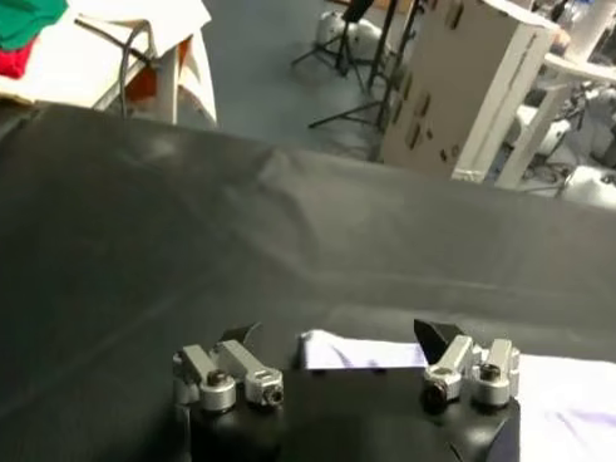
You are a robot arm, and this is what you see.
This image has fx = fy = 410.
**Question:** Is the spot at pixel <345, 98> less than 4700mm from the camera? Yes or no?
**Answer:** Yes

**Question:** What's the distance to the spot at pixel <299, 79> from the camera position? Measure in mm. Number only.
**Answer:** 2841

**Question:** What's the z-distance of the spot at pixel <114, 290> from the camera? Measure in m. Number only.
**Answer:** 0.250

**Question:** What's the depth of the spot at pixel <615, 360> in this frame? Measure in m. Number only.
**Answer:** 0.289

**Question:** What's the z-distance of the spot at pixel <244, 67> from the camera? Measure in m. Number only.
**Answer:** 2.783

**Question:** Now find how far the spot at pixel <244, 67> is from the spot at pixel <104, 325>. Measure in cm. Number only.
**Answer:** 281.7

